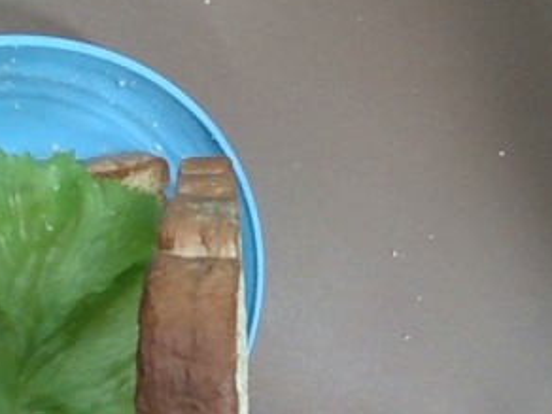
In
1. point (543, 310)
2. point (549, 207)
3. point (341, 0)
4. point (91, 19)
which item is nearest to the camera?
point (91, 19)

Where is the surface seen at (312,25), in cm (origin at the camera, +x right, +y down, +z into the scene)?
(1.6, -7.9, 33.0)

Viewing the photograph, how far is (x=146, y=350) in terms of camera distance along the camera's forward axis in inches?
4.58

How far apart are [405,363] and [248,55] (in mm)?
223

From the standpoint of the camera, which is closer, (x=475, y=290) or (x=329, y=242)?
(x=329, y=242)

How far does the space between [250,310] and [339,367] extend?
0.355 feet

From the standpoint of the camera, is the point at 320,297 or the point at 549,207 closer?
the point at 320,297

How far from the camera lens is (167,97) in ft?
0.863

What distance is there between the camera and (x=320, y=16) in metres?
0.330

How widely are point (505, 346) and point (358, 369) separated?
151 millimetres

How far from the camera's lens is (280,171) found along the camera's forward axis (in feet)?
1.110

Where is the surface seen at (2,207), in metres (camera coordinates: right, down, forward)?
(-0.070, 0.000, 0.185)

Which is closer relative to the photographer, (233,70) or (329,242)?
(233,70)

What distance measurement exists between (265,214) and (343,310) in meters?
0.084

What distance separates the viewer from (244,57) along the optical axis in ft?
1.018

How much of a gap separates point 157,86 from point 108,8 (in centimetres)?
3.7

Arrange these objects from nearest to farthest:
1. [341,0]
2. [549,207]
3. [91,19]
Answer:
[91,19] → [341,0] → [549,207]

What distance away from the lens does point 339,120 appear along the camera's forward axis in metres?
0.354

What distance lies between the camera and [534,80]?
448mm

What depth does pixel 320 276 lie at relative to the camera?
0.373m

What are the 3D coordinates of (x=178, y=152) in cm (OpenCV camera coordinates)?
(-3.8, -2.1, 28.8)

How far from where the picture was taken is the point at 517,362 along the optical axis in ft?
1.728

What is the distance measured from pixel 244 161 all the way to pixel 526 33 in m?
0.207
